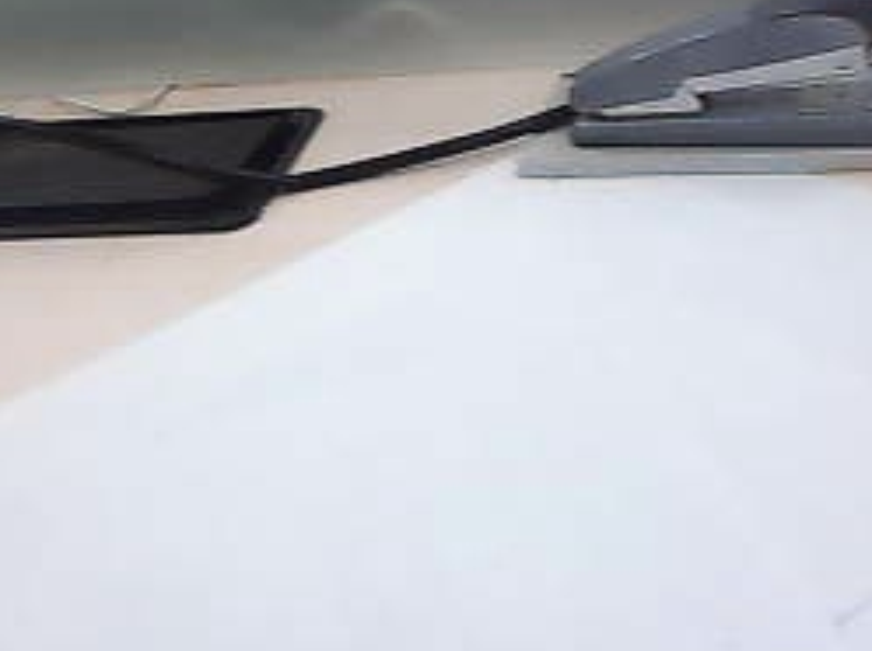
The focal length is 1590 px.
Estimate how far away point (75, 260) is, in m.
0.604
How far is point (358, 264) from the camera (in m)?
0.564
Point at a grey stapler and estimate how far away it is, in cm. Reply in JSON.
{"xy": [772, 71], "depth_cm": 58.7}
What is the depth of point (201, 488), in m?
0.455
